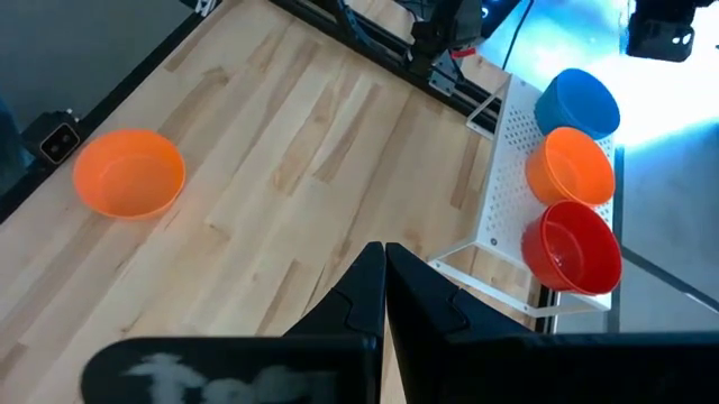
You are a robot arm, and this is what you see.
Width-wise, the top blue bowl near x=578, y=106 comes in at 12cm.
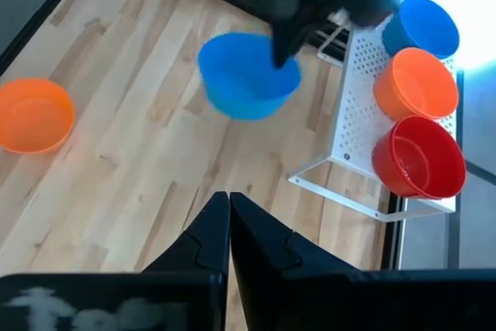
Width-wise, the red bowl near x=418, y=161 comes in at 12cm.
